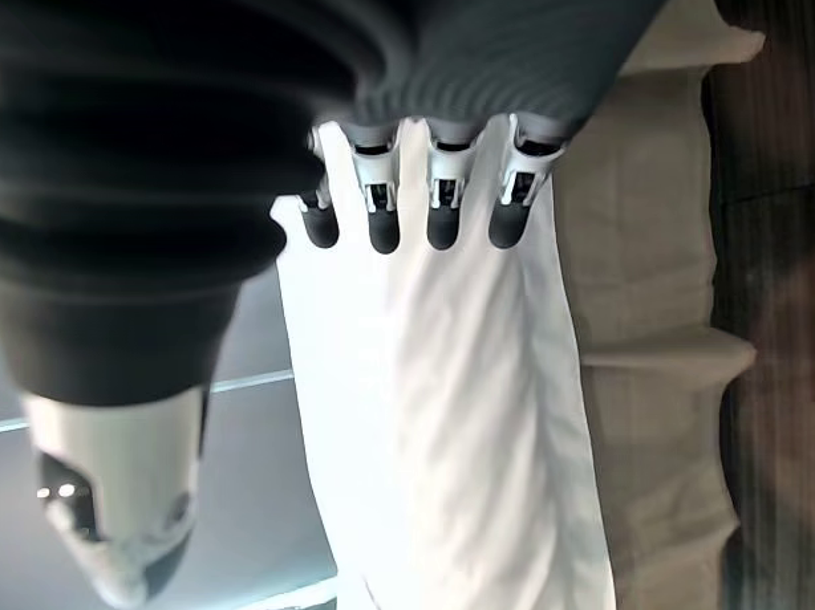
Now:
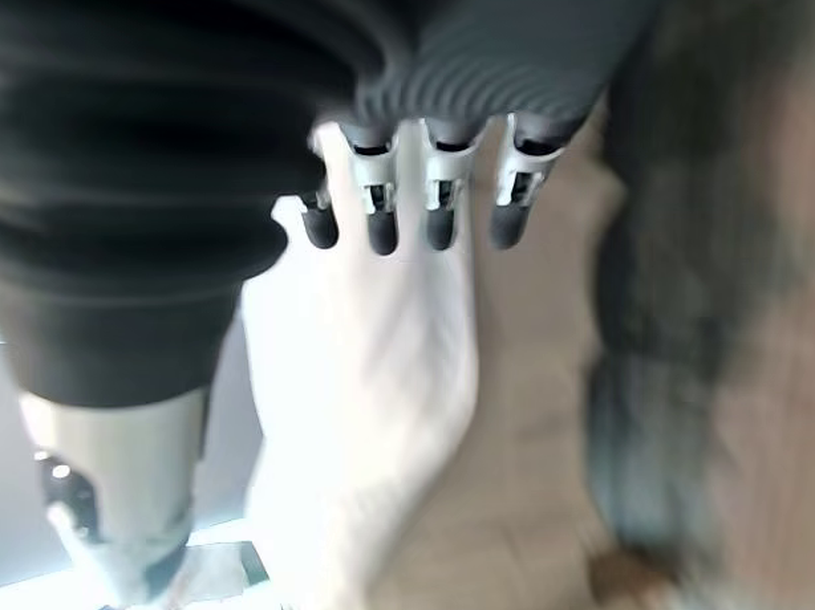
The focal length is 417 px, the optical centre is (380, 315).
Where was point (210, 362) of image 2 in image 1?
on the gripper
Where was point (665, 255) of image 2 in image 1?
[781, 381]
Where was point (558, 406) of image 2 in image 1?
[688, 585]
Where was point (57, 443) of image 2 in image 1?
on the gripper
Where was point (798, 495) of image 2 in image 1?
out of view
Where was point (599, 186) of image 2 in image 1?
[731, 360]
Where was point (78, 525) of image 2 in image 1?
on the gripper
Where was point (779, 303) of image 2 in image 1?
out of view
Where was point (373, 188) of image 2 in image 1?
on the gripper
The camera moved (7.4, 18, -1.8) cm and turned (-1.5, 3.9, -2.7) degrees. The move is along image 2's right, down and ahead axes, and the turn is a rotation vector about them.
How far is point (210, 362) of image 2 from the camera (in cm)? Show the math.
Match in image 1: it moves with the camera, so can't triangulate
Depth ~ 7.8 cm
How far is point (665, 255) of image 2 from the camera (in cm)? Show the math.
Match in image 1: (781, 381)
Lens distortion: small
Without the rotation = (781, 381) rotated by (1.5, -3.9, 2.7) degrees = (725, 383)
Disparity in y = 383 - 255 = 128 px
Pixels from centre = 383 - 315 = 68 px
Depth = (focal length * move down - pixels from centre * move ahead) / disparity = (417 * 18 - 68 * (-1.8)) / 128 = (7506 - (-122.4)) / 128 = 7628.4 / 128 = 59.6 cm
